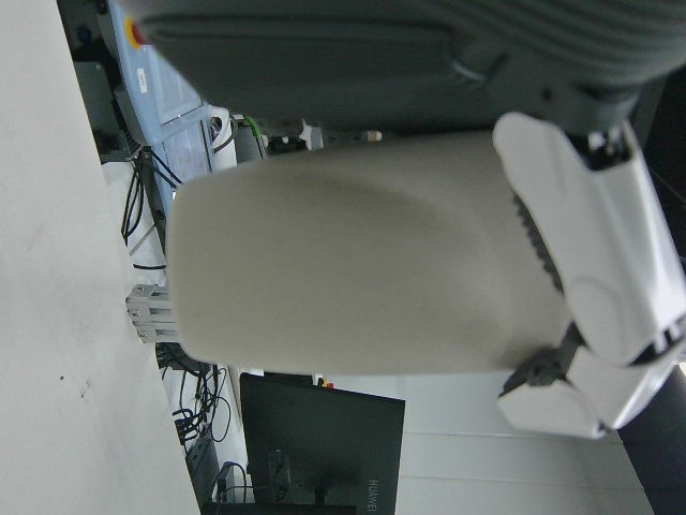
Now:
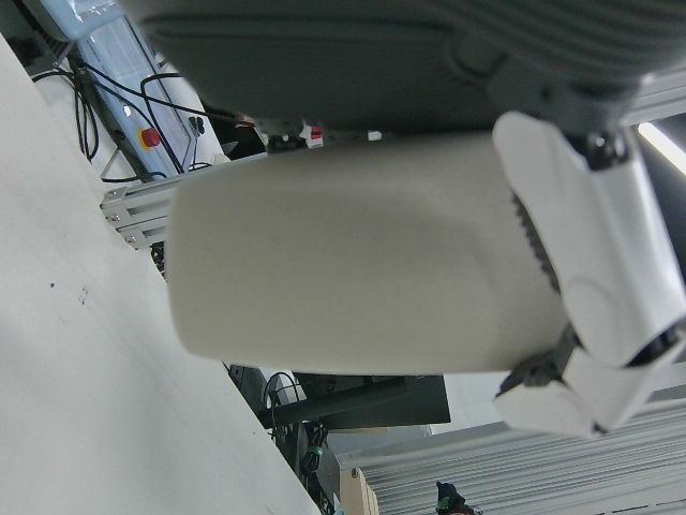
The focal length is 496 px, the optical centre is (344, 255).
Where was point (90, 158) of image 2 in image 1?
[127, 235]
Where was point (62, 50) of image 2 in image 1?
[137, 148]
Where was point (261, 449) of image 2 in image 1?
out of view
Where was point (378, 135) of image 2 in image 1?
moved
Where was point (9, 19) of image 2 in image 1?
[102, 116]
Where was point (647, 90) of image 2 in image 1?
hidden
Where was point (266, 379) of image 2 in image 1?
[219, 466]
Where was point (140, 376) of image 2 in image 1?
[109, 471]
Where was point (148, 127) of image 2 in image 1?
hidden
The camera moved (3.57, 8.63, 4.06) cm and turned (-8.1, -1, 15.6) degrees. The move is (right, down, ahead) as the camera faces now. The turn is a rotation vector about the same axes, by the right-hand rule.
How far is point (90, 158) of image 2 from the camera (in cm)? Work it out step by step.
In image 1: (127, 235)
Lens distortion: small
With the camera's turn undone = (127, 235) rotated by (8.1, 1, -15.6) degrees = (129, 224)
Disparity in y = 224 - 158 = 66 px
Pixels from centre = 224 - 255 = -31 px
Depth = (focal length * move down - pixels from centre * move ahead) / disparity = (496 * 8.63 - (-31) * 4.06) / 66 = (4280.48 - (-125.86)) / 66 = 4406.34 / 66 = 66.8 cm
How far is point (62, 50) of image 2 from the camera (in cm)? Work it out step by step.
In image 1: (137, 148)
Lens distortion: small
With the camera's turn undone = (137, 148) rotated by (8.1, 1, -15.6) degrees = (109, 135)
Disparity in y = 135 - 50 = 85 px
Pixels from centre = 135 - 255 = -120 px
Depth = (focal length * move down - pixels from centre * move ahead) / disparity = (496 * 8.63 - (-120) * 4.06) / 85 = (4280.48 - (-487.2)) / 85 = 4767.68 / 85 = 56.1 cm
